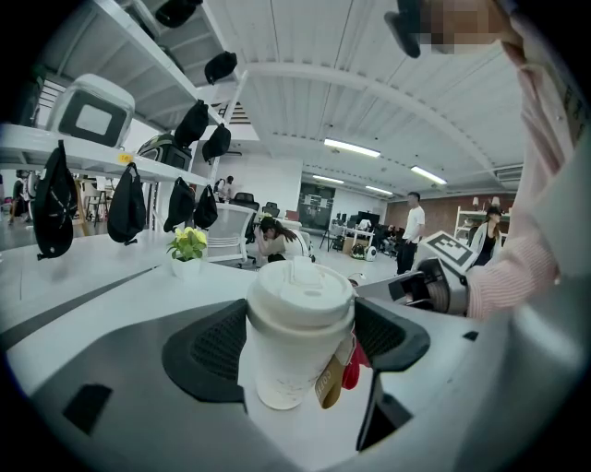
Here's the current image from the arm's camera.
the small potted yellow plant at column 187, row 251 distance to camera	12.8 inches
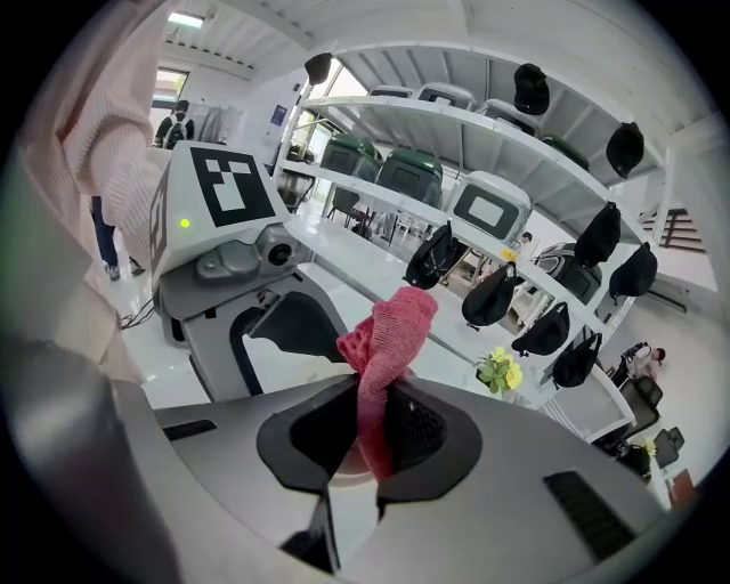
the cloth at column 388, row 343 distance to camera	3.7 inches
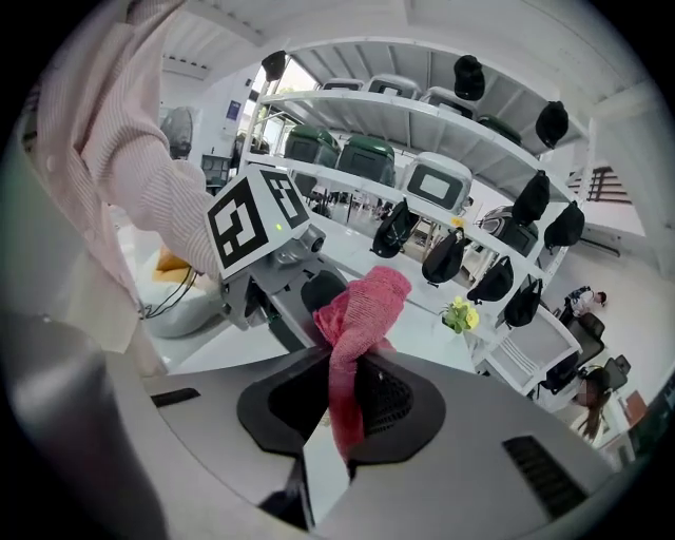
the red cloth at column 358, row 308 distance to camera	3.8 inches
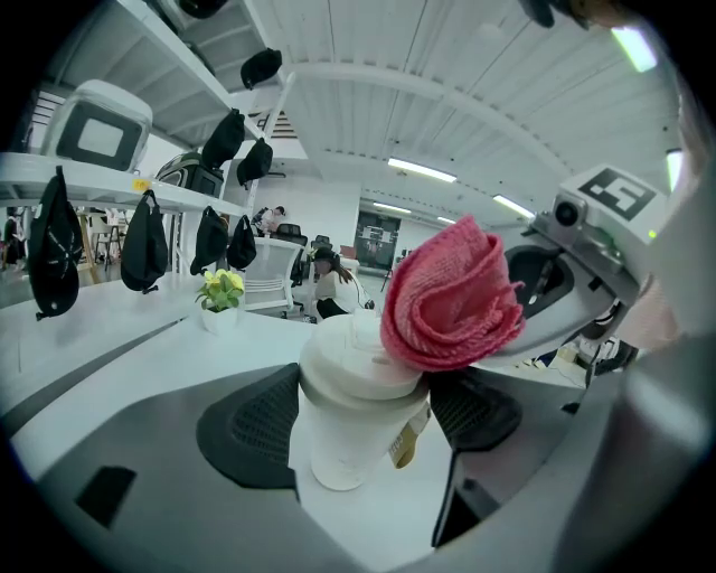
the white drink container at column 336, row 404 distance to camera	2.5 inches
